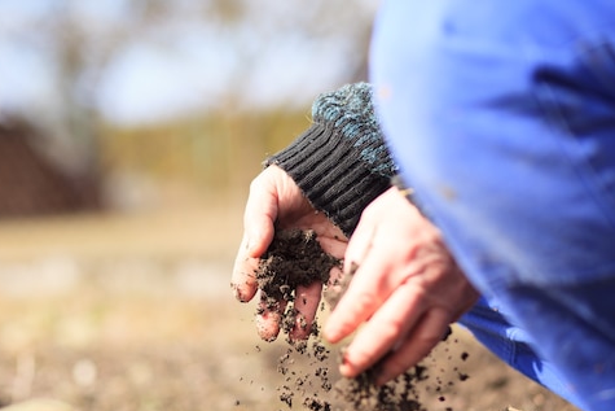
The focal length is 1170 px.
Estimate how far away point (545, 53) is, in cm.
69.5
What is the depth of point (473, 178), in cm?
71.1
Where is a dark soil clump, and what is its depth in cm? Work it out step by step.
Location: (291, 270)
Edge pixels: (273, 305), (312, 231)
Apparent size = sqrt((312 - 273)^2 + (305 - 231)^2) = 84 px
Physical size: about 6.6 cm
Depth = focal length * physical size / apparent size = 1170 * 6.6 / 84 = 91.9 cm
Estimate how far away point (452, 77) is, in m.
0.707
